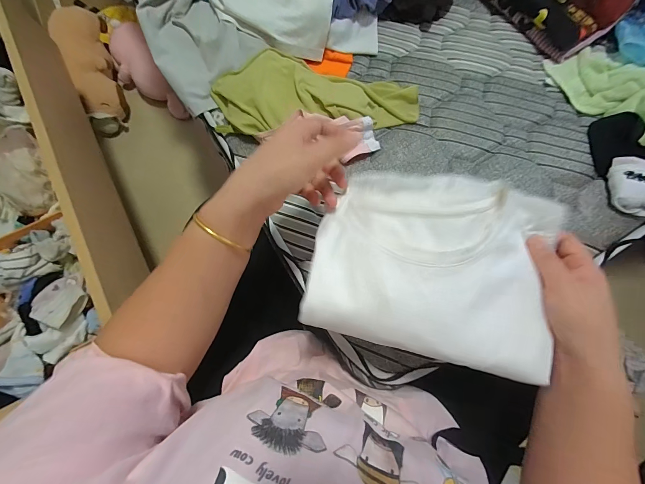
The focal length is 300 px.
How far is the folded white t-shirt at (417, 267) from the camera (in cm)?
31.5
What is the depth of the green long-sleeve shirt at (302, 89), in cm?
50.5
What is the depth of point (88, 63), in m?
0.94
